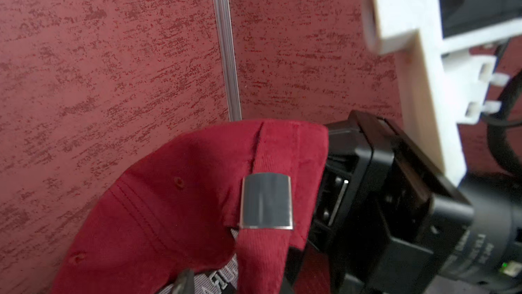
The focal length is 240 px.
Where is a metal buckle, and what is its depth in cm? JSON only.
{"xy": [266, 202], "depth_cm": 8.1}
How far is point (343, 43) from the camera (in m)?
0.555
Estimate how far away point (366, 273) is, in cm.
11.0
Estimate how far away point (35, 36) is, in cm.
38.7
